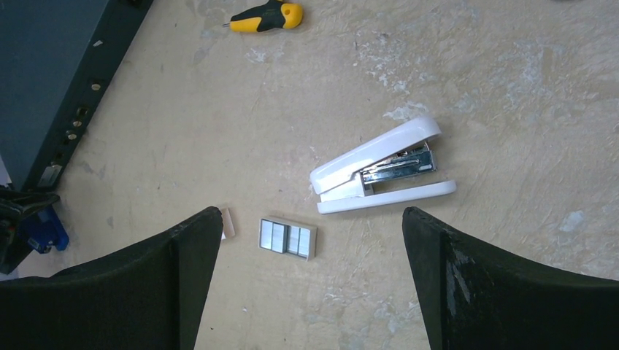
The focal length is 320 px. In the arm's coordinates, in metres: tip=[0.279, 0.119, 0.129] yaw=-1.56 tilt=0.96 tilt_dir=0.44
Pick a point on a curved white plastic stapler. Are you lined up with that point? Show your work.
Curved white plastic stapler: pixel (394, 157)
Going straight down, the gripper lands at: (376, 195)
Offset right in the image ≈ 0.010 m
Offset up in the image ≈ 0.027 m
Image right, in the arm's axes = (cos(yaw), sin(yaw)) = (cos(-1.56), sin(-1.56)) = (0.011, -1.000)
Image up, in the arm's axes = (-sin(yaw), cos(yaw)) = (1.000, 0.011)
Move = offset right · image right + offset up · image up = 0.010 · (0.011, -1.000) + 0.027 · (1.000, 0.011) = (0.027, -0.010) m
New position = tip + move = (0.279, 0.119) + (0.027, -0.010) = (0.306, 0.109) m
Length of the move = √(0.027² + (-0.010)²) = 0.029 m
Lined up (within 0.02 m)? 0.029 ≥ 0.02, so no
